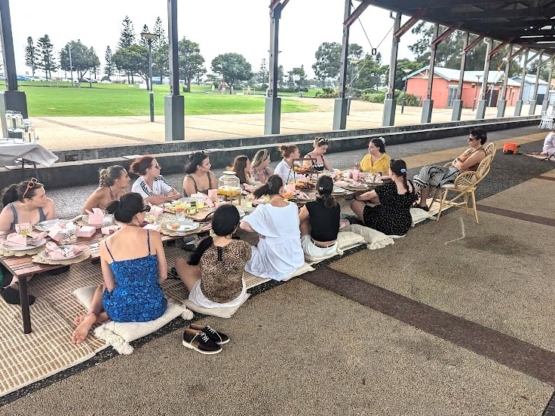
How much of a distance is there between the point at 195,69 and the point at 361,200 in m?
58.9

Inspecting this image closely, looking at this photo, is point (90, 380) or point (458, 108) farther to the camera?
point (458, 108)

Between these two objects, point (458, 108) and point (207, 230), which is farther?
point (458, 108)

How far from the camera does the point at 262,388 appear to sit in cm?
280

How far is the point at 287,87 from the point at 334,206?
70121 millimetres

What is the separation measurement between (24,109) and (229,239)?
24.0 ft

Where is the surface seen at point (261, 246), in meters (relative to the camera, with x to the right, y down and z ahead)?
(-0.16, 0.39, 4.39)

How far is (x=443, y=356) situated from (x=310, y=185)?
10.2ft

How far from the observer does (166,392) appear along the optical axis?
8.92 ft

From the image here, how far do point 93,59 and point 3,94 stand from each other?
6914 centimetres

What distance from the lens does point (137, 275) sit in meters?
3.21

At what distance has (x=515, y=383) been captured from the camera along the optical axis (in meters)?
2.98

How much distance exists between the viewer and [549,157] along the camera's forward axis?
13.7m

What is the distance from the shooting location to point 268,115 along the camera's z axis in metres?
14.0

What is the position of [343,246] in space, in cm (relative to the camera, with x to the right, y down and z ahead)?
(80, 47, 529)

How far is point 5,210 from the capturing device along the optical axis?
379 cm

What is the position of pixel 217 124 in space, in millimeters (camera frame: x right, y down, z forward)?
(-2800, -3892, 20394)

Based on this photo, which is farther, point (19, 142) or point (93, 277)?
point (19, 142)

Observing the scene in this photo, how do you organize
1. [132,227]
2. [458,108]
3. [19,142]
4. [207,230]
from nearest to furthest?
[132,227] < [207,230] < [19,142] < [458,108]

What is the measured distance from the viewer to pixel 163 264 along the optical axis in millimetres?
3313

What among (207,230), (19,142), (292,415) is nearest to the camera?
(292,415)

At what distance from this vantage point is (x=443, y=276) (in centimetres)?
470

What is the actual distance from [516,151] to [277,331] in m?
14.0
